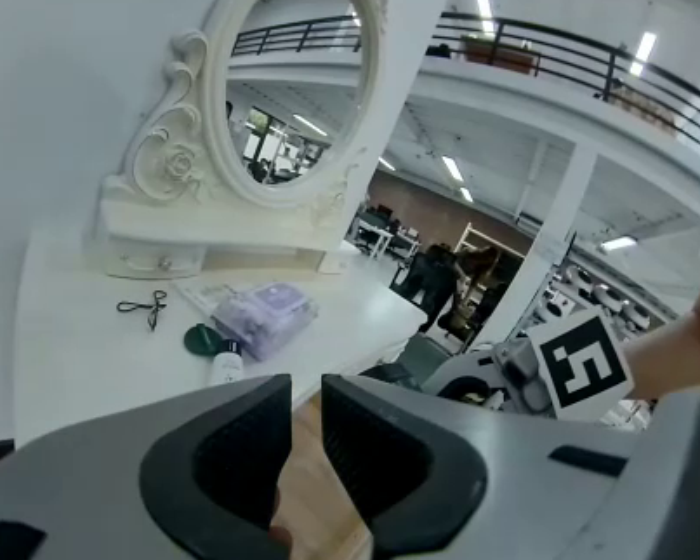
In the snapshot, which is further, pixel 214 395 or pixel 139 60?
pixel 139 60

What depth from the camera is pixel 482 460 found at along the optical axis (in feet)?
0.195

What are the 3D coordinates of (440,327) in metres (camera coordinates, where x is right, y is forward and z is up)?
(1.025, 2.981, -0.544)

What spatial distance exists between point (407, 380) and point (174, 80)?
55.0cm

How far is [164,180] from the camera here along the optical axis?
38.3 cm

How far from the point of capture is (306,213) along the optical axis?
2.475 feet

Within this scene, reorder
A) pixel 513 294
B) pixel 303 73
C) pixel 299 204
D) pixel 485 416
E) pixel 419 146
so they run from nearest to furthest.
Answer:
pixel 485 416
pixel 299 204
pixel 513 294
pixel 303 73
pixel 419 146

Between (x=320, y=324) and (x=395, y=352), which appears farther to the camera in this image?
(x=395, y=352)

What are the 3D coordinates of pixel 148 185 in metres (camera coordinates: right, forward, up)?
(-0.359, 0.365, 0.168)

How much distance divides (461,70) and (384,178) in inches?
100.29

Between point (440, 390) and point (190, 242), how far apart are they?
406 mm

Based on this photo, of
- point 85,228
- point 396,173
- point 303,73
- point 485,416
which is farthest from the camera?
point 396,173

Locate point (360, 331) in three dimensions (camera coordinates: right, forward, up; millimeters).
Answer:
(24, 587, -114)

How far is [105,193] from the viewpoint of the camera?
0.316 metres

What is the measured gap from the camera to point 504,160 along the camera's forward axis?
10.742 ft

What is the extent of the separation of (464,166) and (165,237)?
15.269ft

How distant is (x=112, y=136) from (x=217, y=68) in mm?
229

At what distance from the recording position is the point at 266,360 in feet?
1.176

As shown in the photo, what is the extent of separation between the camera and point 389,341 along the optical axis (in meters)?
0.619

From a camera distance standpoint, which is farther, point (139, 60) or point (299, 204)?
point (299, 204)

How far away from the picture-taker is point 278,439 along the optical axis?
97 mm

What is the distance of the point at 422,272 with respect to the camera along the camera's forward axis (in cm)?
274.3

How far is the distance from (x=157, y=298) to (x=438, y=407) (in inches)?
15.36
